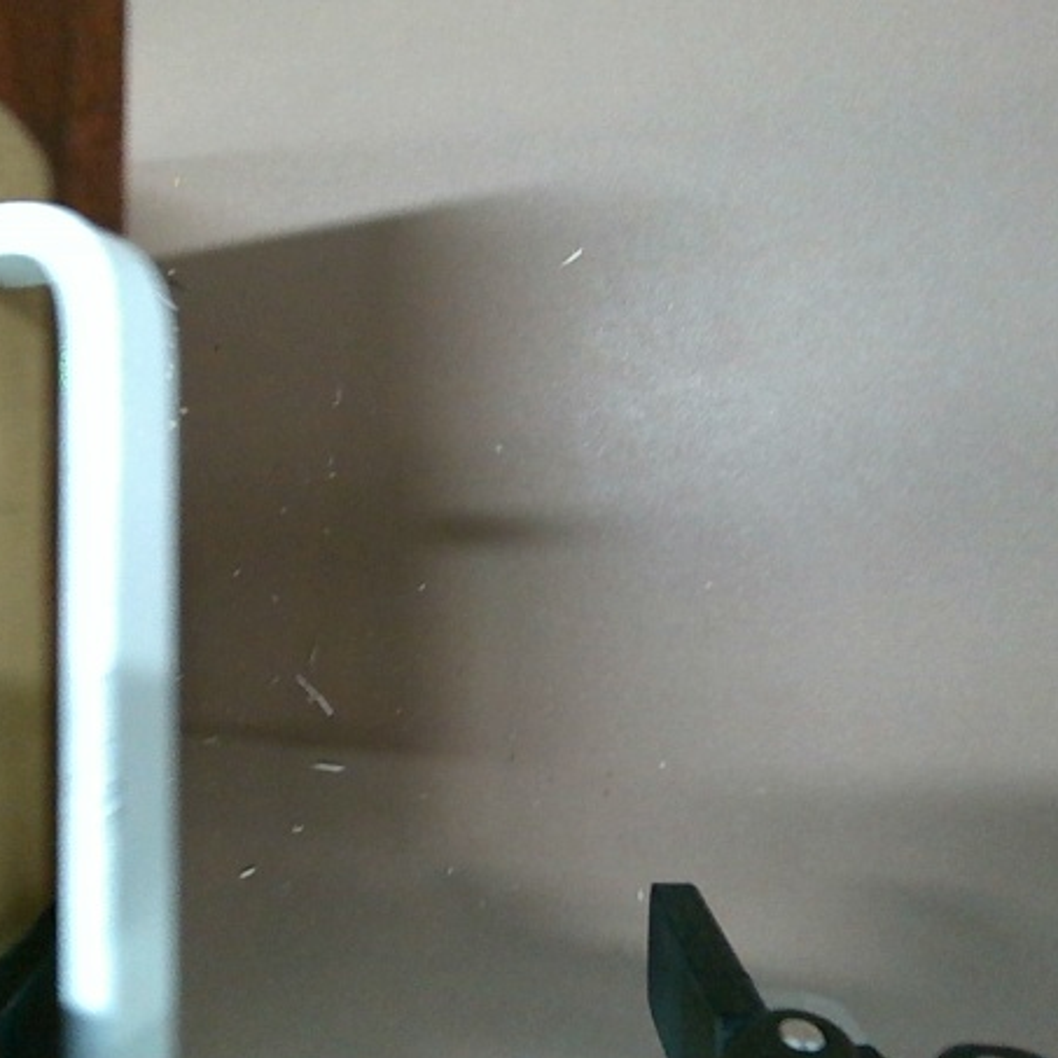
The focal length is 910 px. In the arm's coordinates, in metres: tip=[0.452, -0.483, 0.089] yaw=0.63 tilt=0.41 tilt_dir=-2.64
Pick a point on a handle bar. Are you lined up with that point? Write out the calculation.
Handle bar: pixel (117, 655)
Where the gripper would land: (542, 777)
Offset right in the picture ~ -0.007 m
Offset up in the picture ~ 0.055 m
Picture right, in the arm's axes = (cos(yaw), sin(yaw)) = (cos(0.63), sin(0.63)) = (0.808, 0.589)
Picture up, in the arm's axes = (-sin(yaw), cos(yaw)) = (-0.589, 0.808)
Move = offset right * picture right + offset up * picture up = -0.007 * (0.808, 0.589) + 0.055 * (-0.589, 0.808) = (-0.038, 0.040) m
Target = tip + move = (0.452, -0.483) + (-0.038, 0.040) = (0.414, -0.443) m
Distance to move = sqrt((-0.038)**2 + 0.040**2) = 0.055 m
Lined up (within 0.02 m)? 0.055 >= 0.02, so no
